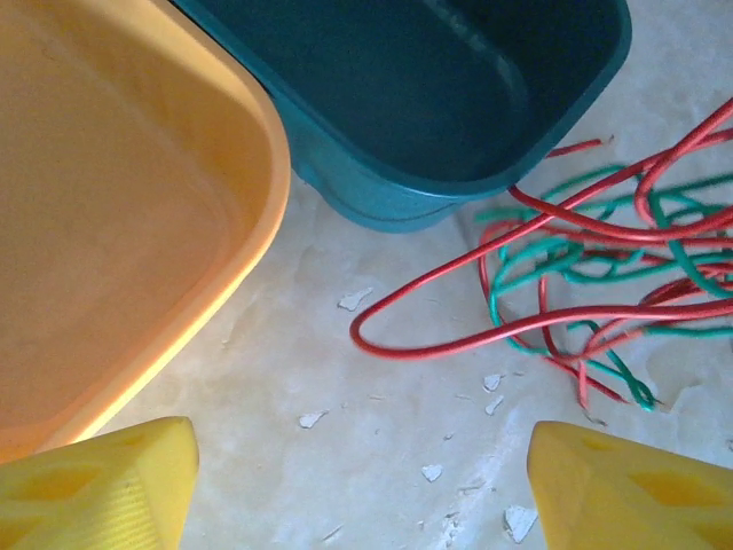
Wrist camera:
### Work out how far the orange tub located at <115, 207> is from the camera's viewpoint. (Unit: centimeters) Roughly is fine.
Roughly 18 cm.

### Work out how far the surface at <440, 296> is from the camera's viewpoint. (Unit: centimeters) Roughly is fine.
Roughly 21 cm.

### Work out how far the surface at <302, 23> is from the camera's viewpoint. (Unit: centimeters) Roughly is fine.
Roughly 23 cm.

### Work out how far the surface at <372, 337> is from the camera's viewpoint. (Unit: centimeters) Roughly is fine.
Roughly 19 cm.

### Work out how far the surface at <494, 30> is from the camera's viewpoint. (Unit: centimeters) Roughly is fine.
Roughly 24 cm.

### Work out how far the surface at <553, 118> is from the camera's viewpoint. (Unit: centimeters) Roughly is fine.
Roughly 20 cm.

